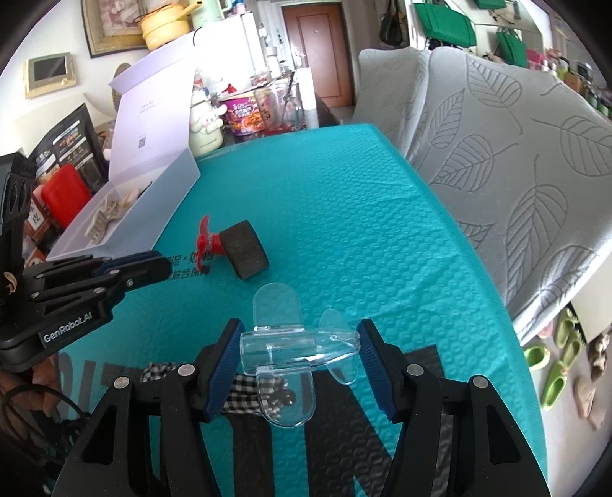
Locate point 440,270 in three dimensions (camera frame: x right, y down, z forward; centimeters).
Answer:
(10.3, 0.7, 15.2)

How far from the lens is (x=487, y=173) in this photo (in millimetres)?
244

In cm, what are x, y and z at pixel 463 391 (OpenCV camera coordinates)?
(5.9, 4.7, 6.1)

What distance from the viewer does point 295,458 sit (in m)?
0.096

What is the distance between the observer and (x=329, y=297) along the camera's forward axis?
0.163 metres

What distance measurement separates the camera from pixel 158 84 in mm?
302

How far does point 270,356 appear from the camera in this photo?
101 mm

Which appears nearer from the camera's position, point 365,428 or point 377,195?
point 365,428

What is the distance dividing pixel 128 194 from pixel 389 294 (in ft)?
1.511

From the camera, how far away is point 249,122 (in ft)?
1.541

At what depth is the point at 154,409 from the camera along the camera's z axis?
58 mm

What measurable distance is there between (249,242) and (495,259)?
307 millimetres

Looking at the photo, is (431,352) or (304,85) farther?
(304,85)

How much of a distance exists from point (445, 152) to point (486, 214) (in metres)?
0.135

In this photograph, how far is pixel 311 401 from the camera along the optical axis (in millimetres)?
89

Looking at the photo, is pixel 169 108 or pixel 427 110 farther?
pixel 427 110

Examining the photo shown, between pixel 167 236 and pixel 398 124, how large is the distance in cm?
61.6
